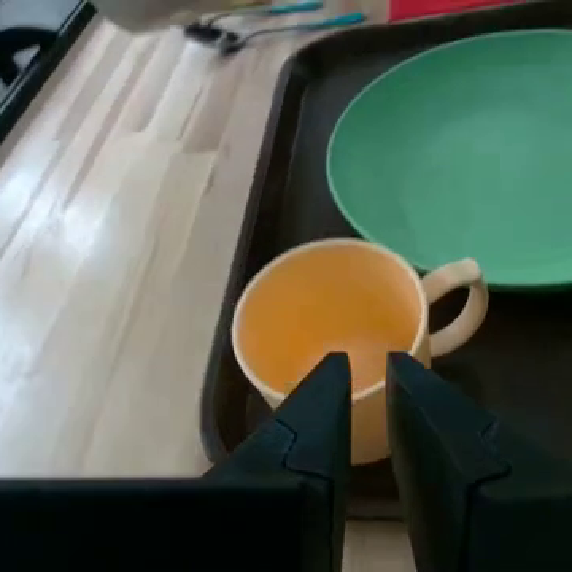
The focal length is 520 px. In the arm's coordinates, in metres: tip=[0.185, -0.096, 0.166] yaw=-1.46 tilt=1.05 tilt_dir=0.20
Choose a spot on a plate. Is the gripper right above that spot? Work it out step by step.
Plate: pixel (537, 151)
Going straight down, the gripper lands at: (408, 564)
Offset right in the image: about 0.125 m
Offset up in the image: about 0.271 m
Image right, in the arm's axes = (cos(yaw), sin(yaw)) = (cos(-1.46), sin(-1.46)) = (0.111, -0.994)
Image up, in the arm's axes = (-sin(yaw), cos(yaw)) = (0.994, 0.111)
Move = offset right * image right + offset up * image up = 0.125 * (0.111, -0.994) + 0.271 * (0.994, 0.111) = (0.283, -0.094) m
New position = tip + move = (0.185, -0.096) + (0.283, -0.094) = (0.468, -0.190) m
Distance to move = sqrt(0.283^2 + (-0.094)^2) = 0.298 m
Lined up (within 0.02 m)? 0.298 >= 0.02, so no
